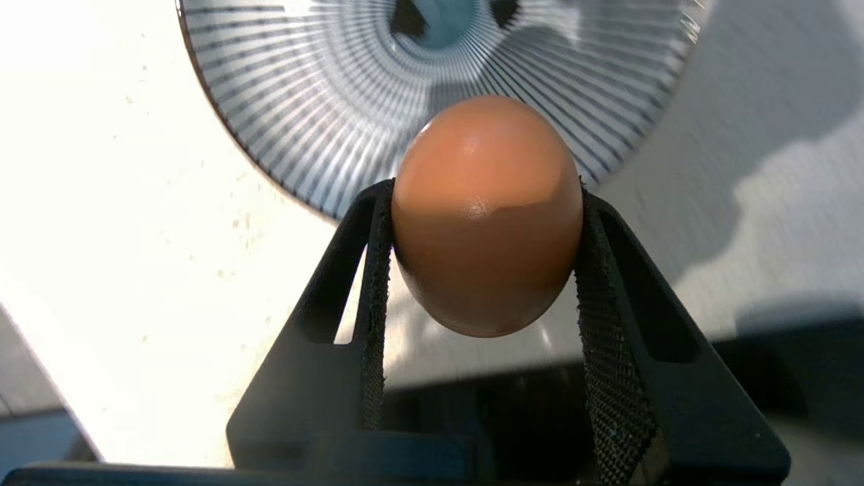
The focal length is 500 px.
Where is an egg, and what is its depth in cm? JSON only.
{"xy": [486, 189], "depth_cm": 9.5}
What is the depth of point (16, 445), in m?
1.091
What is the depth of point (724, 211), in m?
0.259
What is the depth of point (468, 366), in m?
0.290
